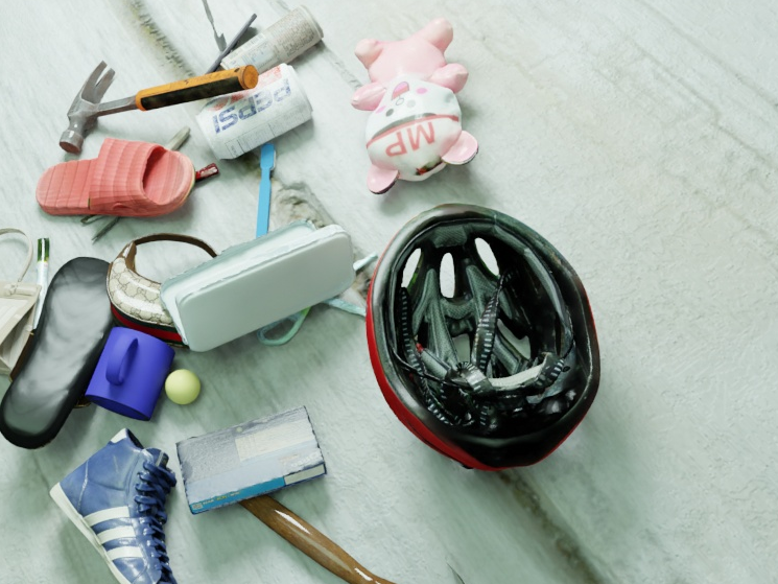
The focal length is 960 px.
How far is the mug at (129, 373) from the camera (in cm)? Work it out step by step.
Opposite edges: (147, 334), (115, 412)
True size across the view ≈ 9.6 cm
Apparent size = √((147 - 115)² + (412 - 334)²) = 84 px
Distance from the camera = focal length × true size / apparent size = 960 × 9.6 / 84 = 109.7 cm
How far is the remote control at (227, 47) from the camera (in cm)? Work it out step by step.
Opposite edges: (254, 13), (205, 73)
True size across the view ≈ 10.6 cm
Apparent size = √((254 - 205)² + (73 - 13)²) = 77 px
Distance from the camera = focal length × true size / apparent size = 960 × 10.6 / 77 = 132.2 cm
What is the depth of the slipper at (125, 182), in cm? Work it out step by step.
Opposite edges: (40, 177), (195, 179)
True size across the view ≈ 20.0 cm
Apparent size = √((195 - 40)² + (179 - 177)²) = 155 px
Distance from the camera = focal length × true size / apparent size = 960 × 20.0 / 155 = 123.9 cm
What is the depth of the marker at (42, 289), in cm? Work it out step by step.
Opposite edges: (41, 237), (36, 329)
True size across the view ≈ 11.8 cm
Apparent size = √((41 - 36)² + (329 - 237)²) = 92 px
Distance from the camera = focal length × true size / apparent size = 960 × 11.8 / 92 = 123.1 cm
